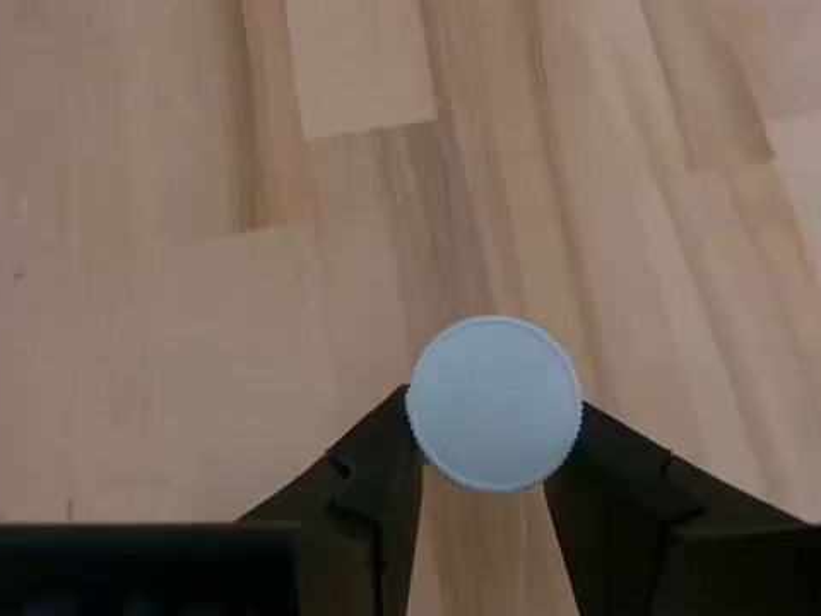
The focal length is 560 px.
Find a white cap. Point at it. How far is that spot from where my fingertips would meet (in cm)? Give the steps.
Where the fingertips would meet: at (487, 408), depth ~ 10.9 cm
White cap: at (493, 394), depth ~ 8.5 cm
Forward = object depth - fingertip depth = 8.5 - 10.9 = -2.4 cm
Right of the fingertips ~ -0.1 cm
Down from the fingertips ~ -0.6 cm
Total distance = sqrt(forward**2 + right**2 + down**2) = sqrt((-2.4)**2 + (-0.1)**2 + (-0.6)**2) = 2.5 cm
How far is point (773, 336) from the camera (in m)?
0.149
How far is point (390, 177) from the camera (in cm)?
16.3
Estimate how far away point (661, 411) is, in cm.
14.4
